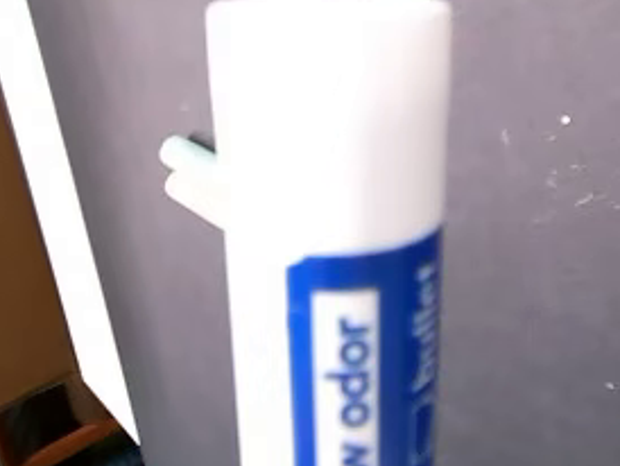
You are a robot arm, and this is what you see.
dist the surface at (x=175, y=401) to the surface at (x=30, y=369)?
About 275 mm, straight-line.
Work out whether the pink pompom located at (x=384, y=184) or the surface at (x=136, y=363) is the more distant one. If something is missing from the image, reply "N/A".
N/A
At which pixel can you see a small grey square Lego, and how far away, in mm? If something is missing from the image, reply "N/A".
N/A
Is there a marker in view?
Yes.
